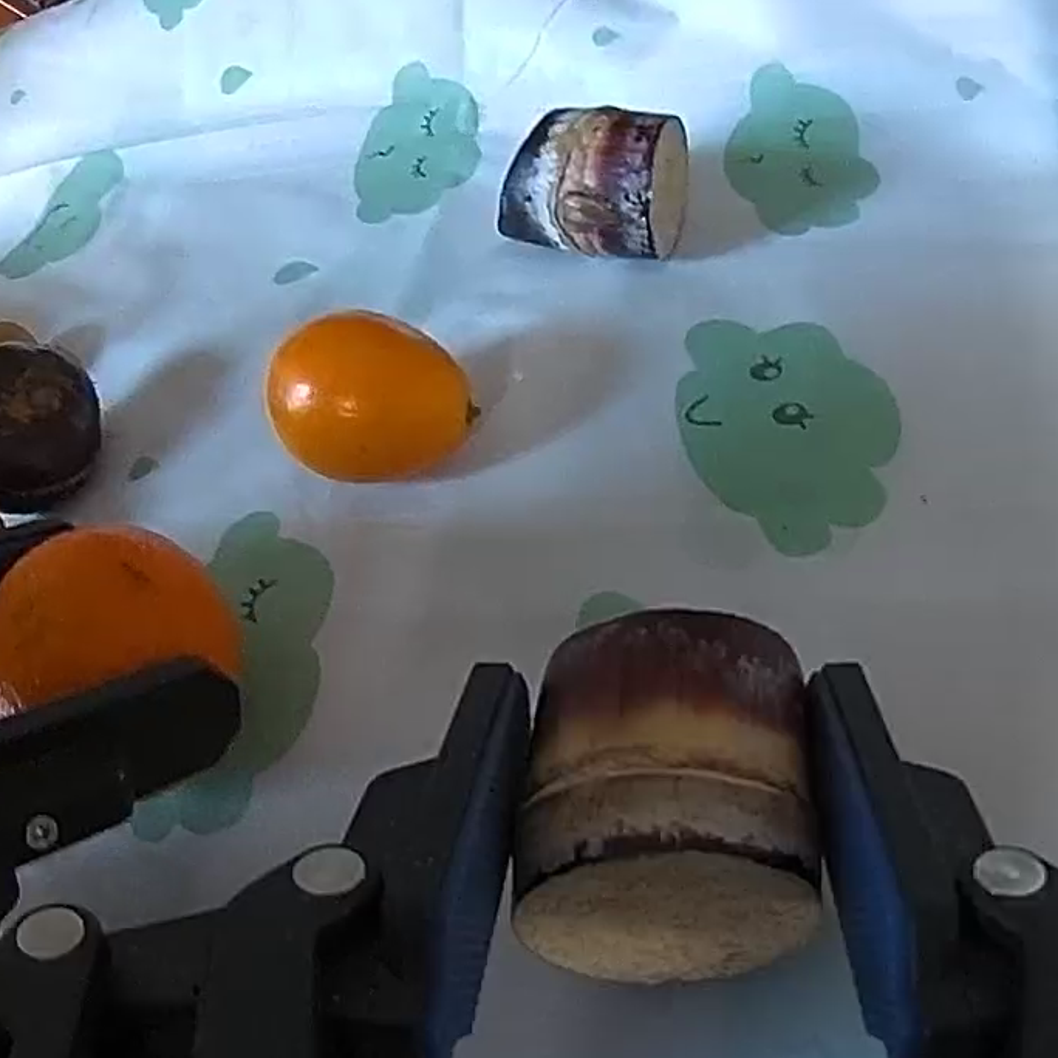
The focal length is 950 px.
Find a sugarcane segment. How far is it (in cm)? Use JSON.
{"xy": [668, 814], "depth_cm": 9.2}
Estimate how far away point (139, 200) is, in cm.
29.4
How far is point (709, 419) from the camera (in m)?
0.19
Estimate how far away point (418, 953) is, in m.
0.07
